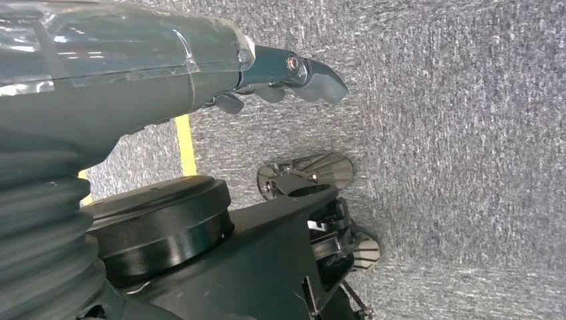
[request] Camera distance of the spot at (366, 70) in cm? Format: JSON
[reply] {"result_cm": 46.9}
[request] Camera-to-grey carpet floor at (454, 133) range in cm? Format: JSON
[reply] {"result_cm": 43.5}
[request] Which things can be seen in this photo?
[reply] A dark robot's arm, hand, body and feet, a yellow strip and a grey floor are in view.
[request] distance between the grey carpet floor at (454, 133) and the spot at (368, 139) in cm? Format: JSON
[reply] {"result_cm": 12.7}
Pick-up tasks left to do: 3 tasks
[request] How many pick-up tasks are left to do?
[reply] 3 tasks
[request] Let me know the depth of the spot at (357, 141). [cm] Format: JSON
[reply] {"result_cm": 48.2}
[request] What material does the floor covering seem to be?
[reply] Carpet
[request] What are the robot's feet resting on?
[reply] The grey floor
